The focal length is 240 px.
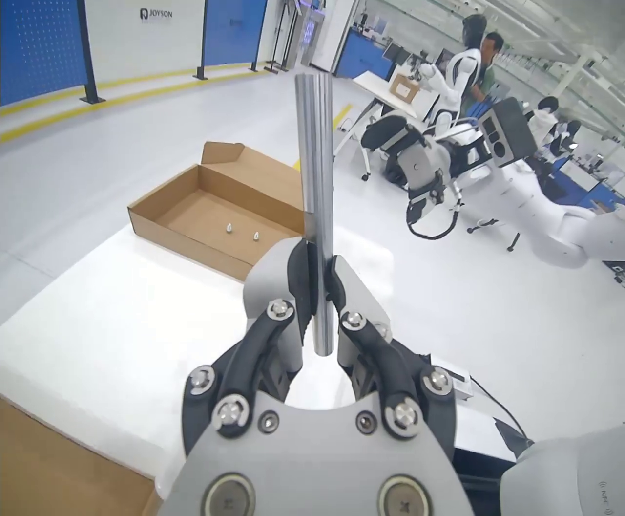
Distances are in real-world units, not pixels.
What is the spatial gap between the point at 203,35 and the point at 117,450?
3628 millimetres

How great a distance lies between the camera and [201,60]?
2.610 metres

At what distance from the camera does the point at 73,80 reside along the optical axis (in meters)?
1.419

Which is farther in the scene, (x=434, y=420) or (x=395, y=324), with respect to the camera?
(x=395, y=324)

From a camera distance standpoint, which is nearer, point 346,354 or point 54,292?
point 346,354

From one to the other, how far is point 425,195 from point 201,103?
291.5 centimetres

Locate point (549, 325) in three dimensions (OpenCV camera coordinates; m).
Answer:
(2.133, 0.592, 1.936)

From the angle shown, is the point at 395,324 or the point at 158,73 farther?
the point at 158,73

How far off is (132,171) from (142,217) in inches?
55.70

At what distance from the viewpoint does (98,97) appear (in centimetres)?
168.9

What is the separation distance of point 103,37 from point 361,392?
273.4 cm

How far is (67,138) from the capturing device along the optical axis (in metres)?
1.444

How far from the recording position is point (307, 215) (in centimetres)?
12.0

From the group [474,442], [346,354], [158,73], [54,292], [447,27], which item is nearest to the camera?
[346,354]

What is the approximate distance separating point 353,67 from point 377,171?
394.1cm

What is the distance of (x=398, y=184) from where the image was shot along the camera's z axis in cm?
286.0

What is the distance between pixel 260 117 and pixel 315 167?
3.101 metres

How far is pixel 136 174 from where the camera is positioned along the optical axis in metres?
1.449

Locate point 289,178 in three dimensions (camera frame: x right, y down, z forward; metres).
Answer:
(-0.062, -0.252, 0.725)

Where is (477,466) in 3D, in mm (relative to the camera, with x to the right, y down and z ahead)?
(483, 597, 615)

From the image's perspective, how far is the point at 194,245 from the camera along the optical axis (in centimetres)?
43.3

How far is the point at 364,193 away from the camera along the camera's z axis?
7.998 feet

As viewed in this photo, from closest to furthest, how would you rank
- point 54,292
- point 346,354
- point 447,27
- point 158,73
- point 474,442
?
1. point 346,354
2. point 54,292
3. point 474,442
4. point 158,73
5. point 447,27
